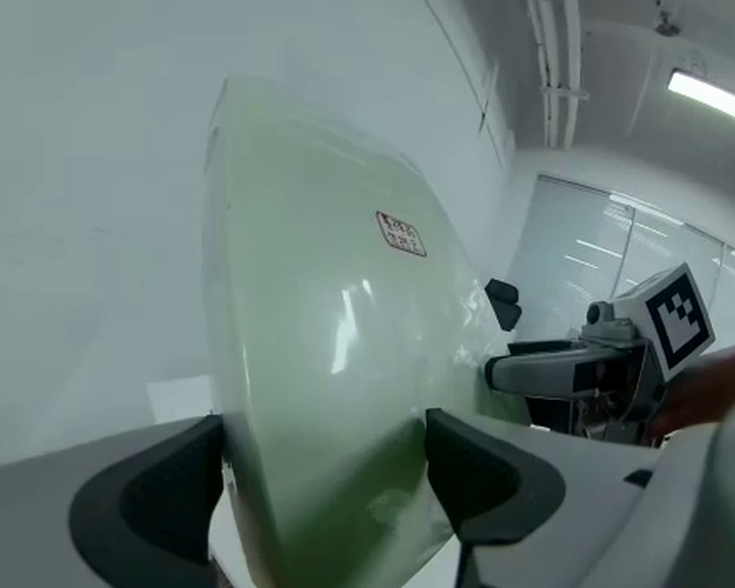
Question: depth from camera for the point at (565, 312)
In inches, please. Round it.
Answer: About 89 inches from the camera.

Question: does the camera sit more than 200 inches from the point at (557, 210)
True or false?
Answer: False

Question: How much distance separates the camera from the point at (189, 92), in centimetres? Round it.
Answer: Its depth is about 34 centimetres.

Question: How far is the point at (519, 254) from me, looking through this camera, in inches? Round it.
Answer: Depth: 99 inches.

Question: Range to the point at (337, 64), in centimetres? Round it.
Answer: Approximately 56 centimetres.

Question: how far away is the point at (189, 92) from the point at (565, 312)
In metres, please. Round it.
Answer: 3.10 metres

